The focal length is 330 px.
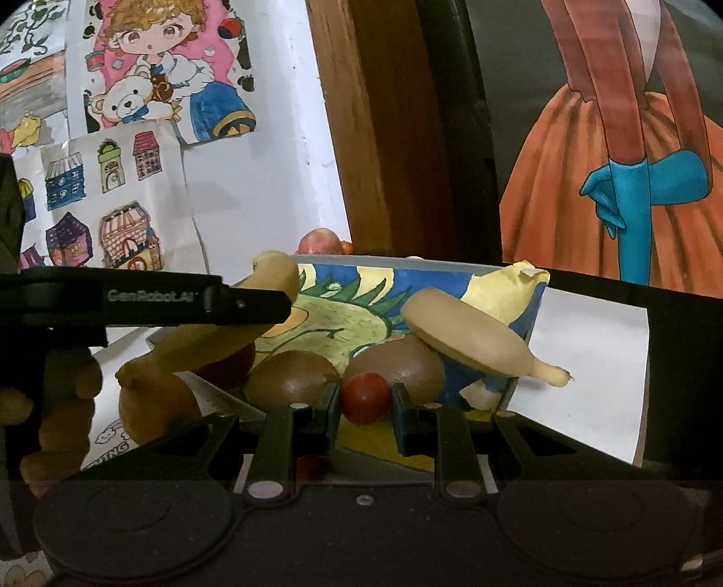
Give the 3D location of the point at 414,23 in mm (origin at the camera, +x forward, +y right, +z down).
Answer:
(452, 93, -534)

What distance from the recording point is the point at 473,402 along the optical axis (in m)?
0.196

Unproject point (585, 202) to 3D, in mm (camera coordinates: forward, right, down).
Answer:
(473, 383, -188)

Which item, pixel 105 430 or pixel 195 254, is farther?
pixel 195 254

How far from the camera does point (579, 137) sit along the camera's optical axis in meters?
0.425

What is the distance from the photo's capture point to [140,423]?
181mm

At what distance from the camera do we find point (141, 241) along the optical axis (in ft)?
1.153

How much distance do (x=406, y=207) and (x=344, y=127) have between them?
0.161m

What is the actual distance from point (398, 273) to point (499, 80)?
0.411 m

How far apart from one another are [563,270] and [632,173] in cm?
23.5

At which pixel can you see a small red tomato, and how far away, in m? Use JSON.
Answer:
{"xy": [365, 397], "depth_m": 0.132}

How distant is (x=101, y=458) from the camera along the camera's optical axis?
208mm

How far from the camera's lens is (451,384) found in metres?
0.215

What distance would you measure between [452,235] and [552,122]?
0.304 m

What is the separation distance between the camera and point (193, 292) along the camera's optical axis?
0.385 ft

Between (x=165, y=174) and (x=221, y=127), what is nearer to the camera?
(x=165, y=174)

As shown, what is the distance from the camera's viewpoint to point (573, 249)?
1.734 feet

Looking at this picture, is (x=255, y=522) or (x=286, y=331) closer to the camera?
(x=255, y=522)
